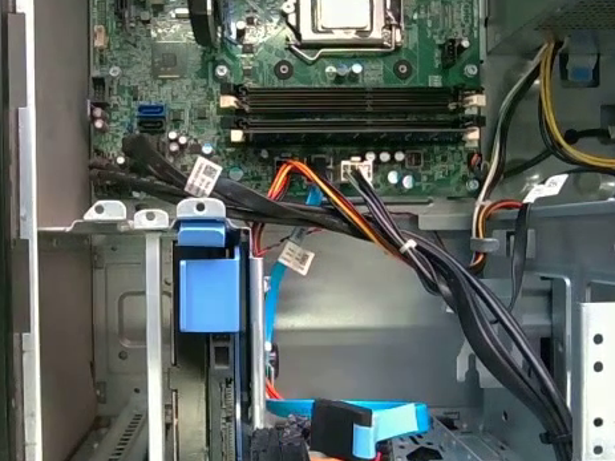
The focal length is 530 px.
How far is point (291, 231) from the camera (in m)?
0.295
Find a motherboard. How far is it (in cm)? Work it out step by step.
Position in the image: (257, 43)
Opposite edges: (90, 59), (480, 59)
Size in pixels = 480 - 90 = 390 px
Real size ≈ 24.6 cm
Depth = focal length · real size / size in pixels = 530 · 24.6 / 390 = 33.4 cm
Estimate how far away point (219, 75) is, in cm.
32.7
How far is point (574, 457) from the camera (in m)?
0.192
